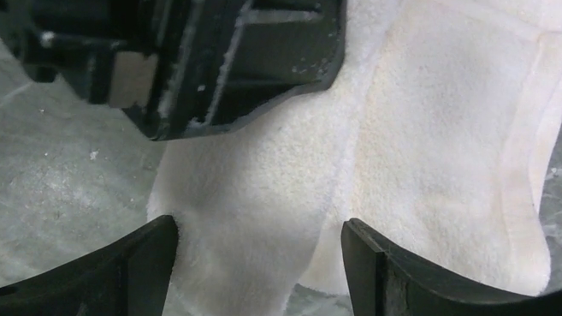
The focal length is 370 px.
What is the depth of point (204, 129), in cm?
6.7
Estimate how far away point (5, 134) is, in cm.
14.8
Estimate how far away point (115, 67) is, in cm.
5.2
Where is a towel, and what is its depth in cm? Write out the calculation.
Pixel: (411, 150)
Endpoints: (162, 156), (549, 156)
Apparent span = 549 − 162 = 387 px
True span ≈ 18.0 cm
Depth = focal length × true span ÷ apparent span = 370 × 18.0 ÷ 387 = 17.2 cm
